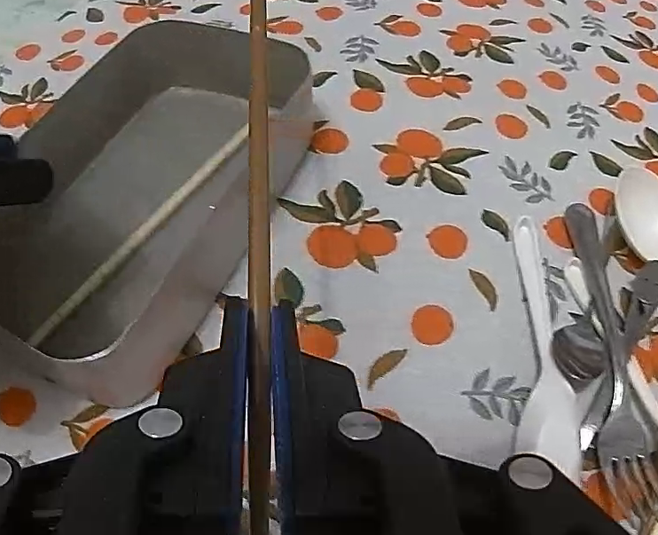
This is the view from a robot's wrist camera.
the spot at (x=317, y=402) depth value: 0.092 meters.
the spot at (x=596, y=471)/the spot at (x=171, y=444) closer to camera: The spot at (x=171, y=444).
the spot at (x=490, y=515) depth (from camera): 0.073 meters.
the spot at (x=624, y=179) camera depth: 0.269 meters.
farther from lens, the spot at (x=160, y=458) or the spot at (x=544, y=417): The spot at (x=544, y=417).
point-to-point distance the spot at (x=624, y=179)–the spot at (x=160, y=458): 0.280 meters.
